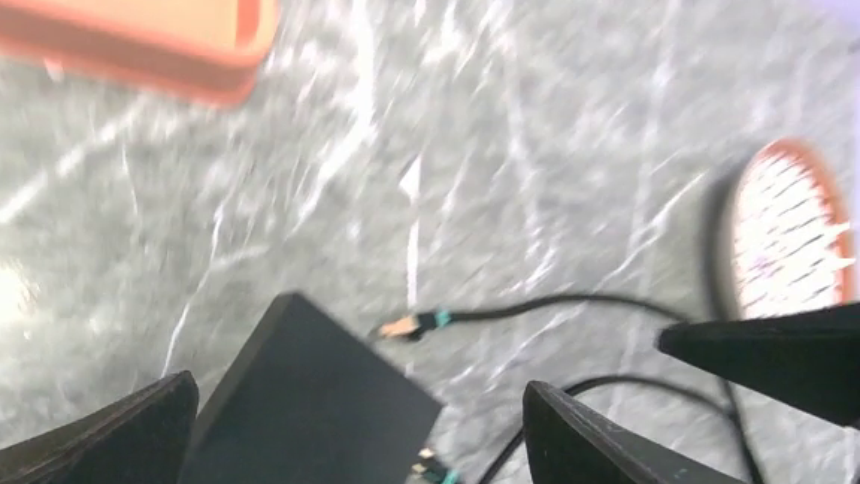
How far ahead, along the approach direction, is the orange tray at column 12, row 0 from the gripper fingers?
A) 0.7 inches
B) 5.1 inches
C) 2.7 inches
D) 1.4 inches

B

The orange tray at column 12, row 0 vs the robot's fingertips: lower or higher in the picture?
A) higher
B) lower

A

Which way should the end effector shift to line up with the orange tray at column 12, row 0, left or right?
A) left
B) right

A

